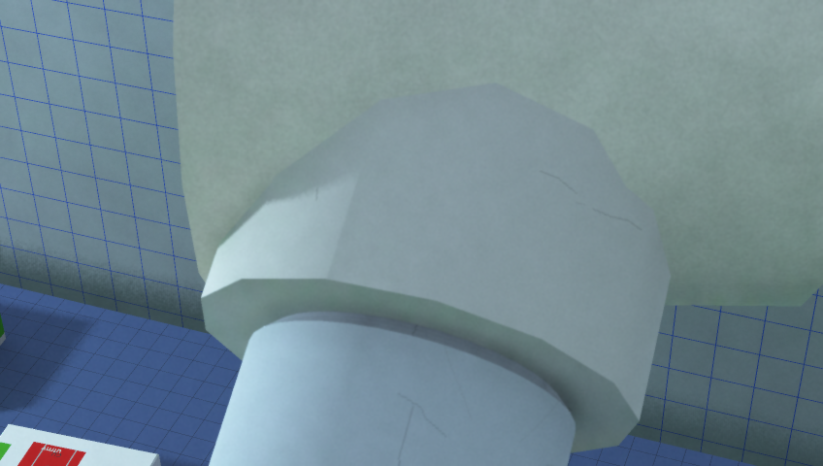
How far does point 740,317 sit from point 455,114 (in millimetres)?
837

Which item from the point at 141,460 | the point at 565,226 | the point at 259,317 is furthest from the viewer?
the point at 141,460

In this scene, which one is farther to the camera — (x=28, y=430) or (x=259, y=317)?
(x=28, y=430)

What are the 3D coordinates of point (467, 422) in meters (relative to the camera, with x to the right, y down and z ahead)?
(0.009, 0.029, 0.237)

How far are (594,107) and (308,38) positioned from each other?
0.047 meters

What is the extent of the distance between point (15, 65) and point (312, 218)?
37.78 inches

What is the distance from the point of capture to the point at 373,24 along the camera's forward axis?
0.800 feet

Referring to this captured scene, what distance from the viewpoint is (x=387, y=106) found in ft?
0.807

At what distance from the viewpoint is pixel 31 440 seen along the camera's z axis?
823 mm

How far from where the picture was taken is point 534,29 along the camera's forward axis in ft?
0.797

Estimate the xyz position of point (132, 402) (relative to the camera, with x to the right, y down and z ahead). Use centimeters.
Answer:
(-16.2, 9.8, 88.8)

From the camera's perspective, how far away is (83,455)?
813 millimetres

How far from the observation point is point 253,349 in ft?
0.838

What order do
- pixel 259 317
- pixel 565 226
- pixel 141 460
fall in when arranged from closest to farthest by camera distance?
pixel 565 226 < pixel 259 317 < pixel 141 460

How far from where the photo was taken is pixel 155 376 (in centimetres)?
90.6

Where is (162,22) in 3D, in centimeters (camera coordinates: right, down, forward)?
(-17.5, -14.8, 107.8)

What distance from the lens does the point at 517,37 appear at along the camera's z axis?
0.798 feet

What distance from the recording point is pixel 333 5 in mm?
244

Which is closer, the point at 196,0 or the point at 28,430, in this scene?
the point at 196,0

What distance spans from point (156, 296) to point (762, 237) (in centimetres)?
101.9

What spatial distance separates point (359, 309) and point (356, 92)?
0.035 metres

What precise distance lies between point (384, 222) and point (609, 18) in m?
0.048

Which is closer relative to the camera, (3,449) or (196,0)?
(196,0)
